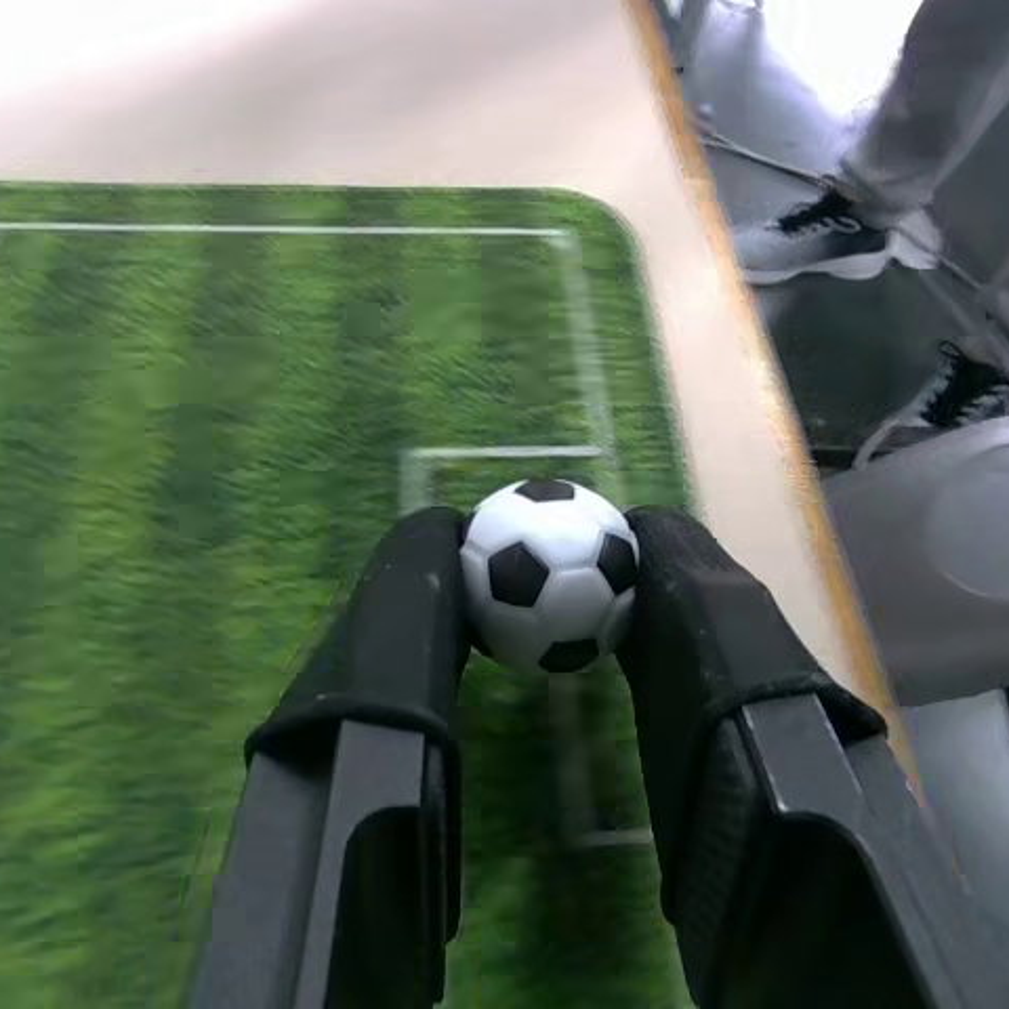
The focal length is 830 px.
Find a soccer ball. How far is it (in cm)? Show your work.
Pixel: (549, 547)
Edge pixels: (549, 480), (549, 671)
Span in pixels = 671 - 480 = 191 px
Real span ≈ 2.1 cm
Distance = focal length * real span / span in pixels = 830 * 2.1 / 191 = 9.1 cm
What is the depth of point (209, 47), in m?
0.192
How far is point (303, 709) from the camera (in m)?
0.063
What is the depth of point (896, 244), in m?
1.105
